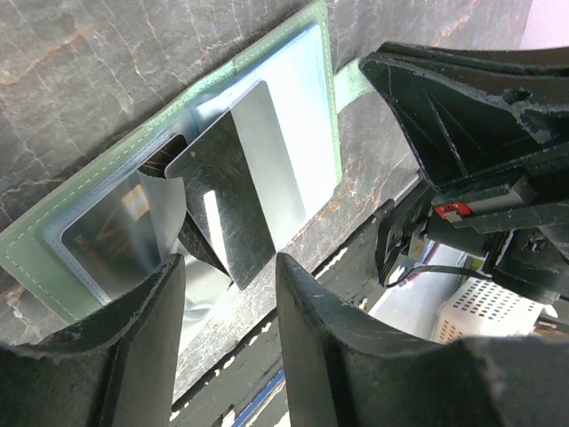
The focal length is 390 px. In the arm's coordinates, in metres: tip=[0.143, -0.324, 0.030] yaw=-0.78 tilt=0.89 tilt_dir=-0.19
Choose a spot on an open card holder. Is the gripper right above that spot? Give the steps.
Open card holder: at (28, 251)
Going straight down, the gripper lands at: (200, 248)
Offset right in the picture ≈ -0.061 m
Offset up in the picture ≈ 0.022 m
Picture right, in the arm's axes = (cos(yaw), sin(yaw)) = (cos(-0.78), sin(-0.78)) = (0.711, -0.703)
Picture up, in the arm's axes = (-sin(yaw), cos(yaw)) = (0.703, 0.711)
Move = offset right × picture right + offset up × picture up = -0.061 × (0.711, -0.703) + 0.022 × (0.703, 0.711) = (-0.028, 0.059) m
New position = tip + move = (0.143, -0.324) + (-0.028, 0.059) = (0.115, -0.265) m
Length of the move = √((-0.028)² + 0.059²) = 0.065 m
Lined up (within 0.02 m)? 0.065 ≥ 0.02, so no
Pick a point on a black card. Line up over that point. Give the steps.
Black card: at (233, 191)
Going straight down, the gripper lands at: (200, 248)
Offset right in the picture ≈ 0.017 m
Offset up in the picture ≈ 0.021 m
Picture right, in the arm's axes = (cos(yaw), sin(yaw)) = (cos(-0.78), sin(-0.78)) = (0.711, -0.703)
Picture up, in the arm's axes = (-sin(yaw), cos(yaw)) = (0.703, 0.711)
Move = offset right × picture right + offset up × picture up = 0.017 × (0.711, -0.703) + 0.021 × (0.703, 0.711) = (0.027, 0.003) m
New position = tip + move = (0.143, -0.324) + (0.027, 0.003) = (0.170, -0.321) m
Length of the move = √(0.027² + 0.003²) = 0.027 m
Lined up before moving (within 0.02 m)? 0.027 ≥ 0.02, so no
